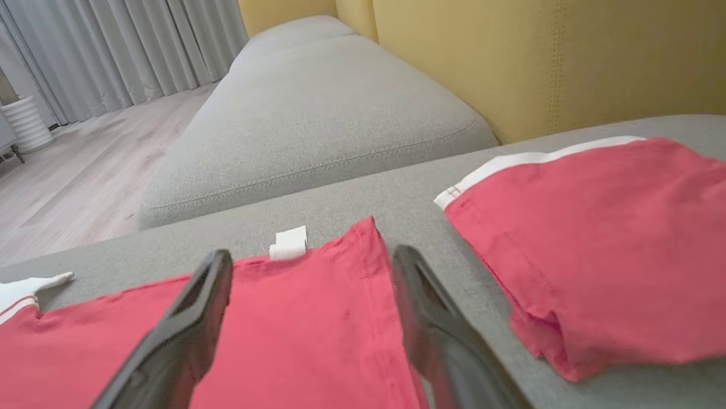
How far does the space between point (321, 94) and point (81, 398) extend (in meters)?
0.628

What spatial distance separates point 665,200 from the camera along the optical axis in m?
0.225

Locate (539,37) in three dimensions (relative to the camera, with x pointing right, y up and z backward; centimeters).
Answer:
(20.6, 19.6, -50.9)

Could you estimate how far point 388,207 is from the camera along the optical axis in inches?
13.00

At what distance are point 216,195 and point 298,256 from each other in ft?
1.048

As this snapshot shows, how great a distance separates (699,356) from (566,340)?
0.153ft

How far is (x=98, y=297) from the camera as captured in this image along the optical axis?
270 mm

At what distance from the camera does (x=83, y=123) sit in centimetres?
316.7

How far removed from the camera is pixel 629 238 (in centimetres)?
20.4

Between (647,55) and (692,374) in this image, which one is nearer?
(692,374)

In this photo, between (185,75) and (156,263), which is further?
(185,75)

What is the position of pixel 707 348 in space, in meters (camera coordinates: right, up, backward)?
(0.131, -0.055, -0.161)

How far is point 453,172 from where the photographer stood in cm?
38.2

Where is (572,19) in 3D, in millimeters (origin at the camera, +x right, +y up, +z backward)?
(228, 202, -477)

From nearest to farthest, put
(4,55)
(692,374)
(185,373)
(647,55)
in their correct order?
(185,373) → (692,374) → (647,55) → (4,55)

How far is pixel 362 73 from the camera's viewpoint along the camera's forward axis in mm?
822

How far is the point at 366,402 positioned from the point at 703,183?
0.719 feet

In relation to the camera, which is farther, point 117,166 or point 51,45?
point 51,45

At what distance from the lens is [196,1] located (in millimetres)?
3116

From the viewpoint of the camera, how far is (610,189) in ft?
0.794

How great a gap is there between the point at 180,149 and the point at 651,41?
67.1 centimetres

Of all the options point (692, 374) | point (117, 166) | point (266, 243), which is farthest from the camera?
point (117, 166)

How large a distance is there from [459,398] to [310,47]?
137.2cm
